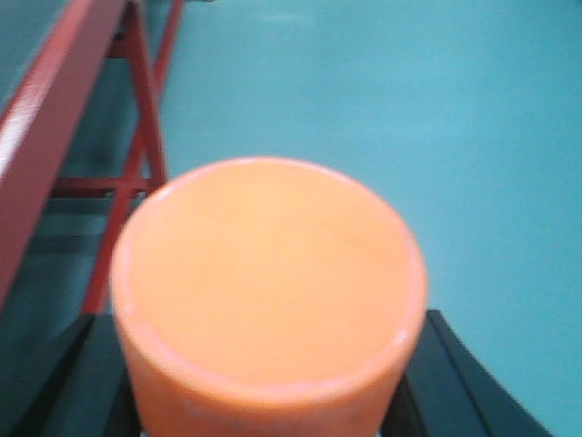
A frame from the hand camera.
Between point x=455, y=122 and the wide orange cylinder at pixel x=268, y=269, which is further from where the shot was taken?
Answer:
Point x=455, y=122.
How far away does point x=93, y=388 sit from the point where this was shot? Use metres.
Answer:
Roughly 0.100m.
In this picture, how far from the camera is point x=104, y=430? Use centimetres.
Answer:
Roughly 9.1cm.
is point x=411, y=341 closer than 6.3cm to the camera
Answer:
No.
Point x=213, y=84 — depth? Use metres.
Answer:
Roughly 1.992m.
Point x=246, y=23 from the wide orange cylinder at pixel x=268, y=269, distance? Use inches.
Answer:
Roughly 91.8in.
